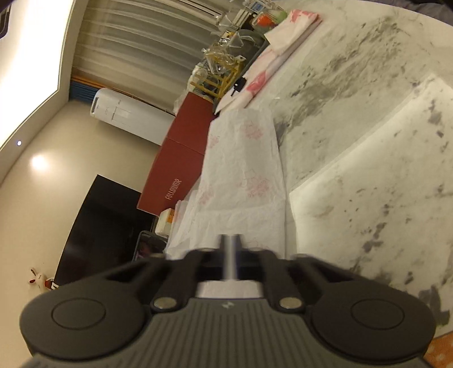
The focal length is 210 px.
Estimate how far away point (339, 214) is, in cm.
12.2
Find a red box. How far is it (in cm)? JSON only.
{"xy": [175, 171], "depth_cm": 46.2}
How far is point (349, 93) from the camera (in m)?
0.144
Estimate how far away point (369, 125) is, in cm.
11.8
